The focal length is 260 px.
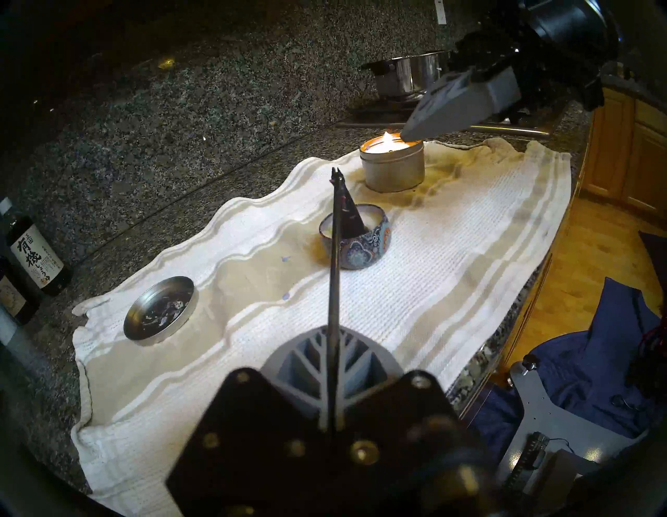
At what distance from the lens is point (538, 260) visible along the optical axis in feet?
0.583

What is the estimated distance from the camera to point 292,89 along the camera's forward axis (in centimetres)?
61.7

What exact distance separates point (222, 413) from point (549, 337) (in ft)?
4.302

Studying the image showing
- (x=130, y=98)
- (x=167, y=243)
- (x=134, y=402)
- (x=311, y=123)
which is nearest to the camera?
(x=134, y=402)

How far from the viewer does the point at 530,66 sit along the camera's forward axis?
121mm

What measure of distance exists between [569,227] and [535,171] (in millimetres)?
1670

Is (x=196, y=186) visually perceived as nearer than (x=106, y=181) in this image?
No

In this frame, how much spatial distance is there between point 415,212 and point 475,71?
0.463 ft

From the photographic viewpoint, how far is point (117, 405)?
0.164 m

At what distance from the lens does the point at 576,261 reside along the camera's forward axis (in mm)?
1160

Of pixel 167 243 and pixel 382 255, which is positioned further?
pixel 167 243

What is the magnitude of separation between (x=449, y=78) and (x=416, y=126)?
1.75 inches

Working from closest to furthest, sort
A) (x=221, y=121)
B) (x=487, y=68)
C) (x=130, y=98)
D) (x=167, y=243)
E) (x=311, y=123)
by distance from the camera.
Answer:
(x=487, y=68) → (x=167, y=243) → (x=130, y=98) → (x=221, y=121) → (x=311, y=123)

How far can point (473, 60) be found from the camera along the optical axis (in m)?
0.148

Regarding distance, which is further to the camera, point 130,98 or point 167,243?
point 130,98

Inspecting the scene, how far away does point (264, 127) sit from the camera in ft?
2.003

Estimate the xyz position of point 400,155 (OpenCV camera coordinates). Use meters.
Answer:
(0.077, -0.120, 0.284)

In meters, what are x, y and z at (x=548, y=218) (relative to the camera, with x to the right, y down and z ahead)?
(0.197, -0.037, 0.205)

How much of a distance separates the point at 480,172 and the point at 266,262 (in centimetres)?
27.5

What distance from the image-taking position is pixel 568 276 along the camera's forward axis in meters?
1.112

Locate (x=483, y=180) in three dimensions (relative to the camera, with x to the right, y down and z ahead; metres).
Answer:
(0.174, -0.091, 0.277)

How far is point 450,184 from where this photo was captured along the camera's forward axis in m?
0.289

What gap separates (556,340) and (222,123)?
1.338 metres
